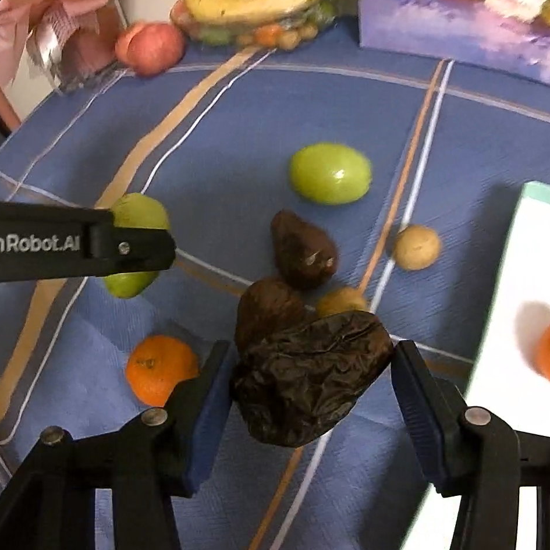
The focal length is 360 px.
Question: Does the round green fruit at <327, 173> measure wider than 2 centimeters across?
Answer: Yes.

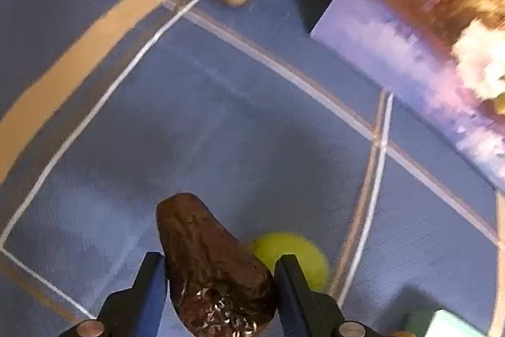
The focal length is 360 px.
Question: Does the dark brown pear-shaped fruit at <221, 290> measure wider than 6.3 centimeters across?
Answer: No.

